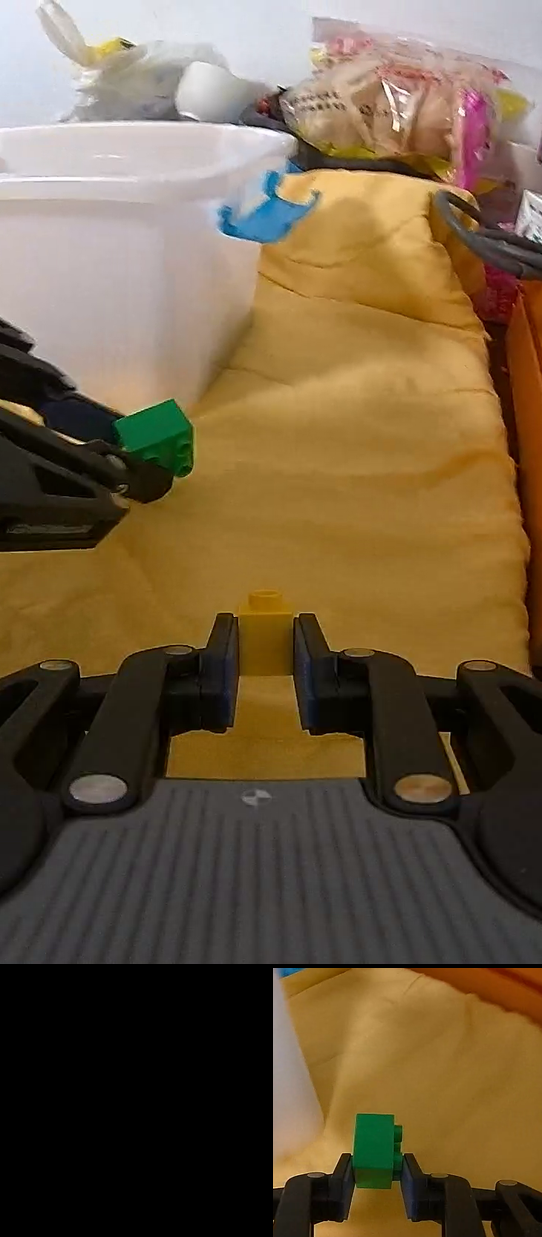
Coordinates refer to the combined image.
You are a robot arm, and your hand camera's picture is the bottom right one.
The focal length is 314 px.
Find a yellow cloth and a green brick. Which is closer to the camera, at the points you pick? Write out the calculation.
Yellow cloth: pixel (462, 1065), depth ≈ 23.4 cm
Green brick: pixel (375, 1150), depth ≈ 14.4 cm
Compare the depths: 14.4 < 23.4
Closer to the camera: green brick
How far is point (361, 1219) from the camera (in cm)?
17.1
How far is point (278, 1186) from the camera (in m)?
0.193
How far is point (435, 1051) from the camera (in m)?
0.248
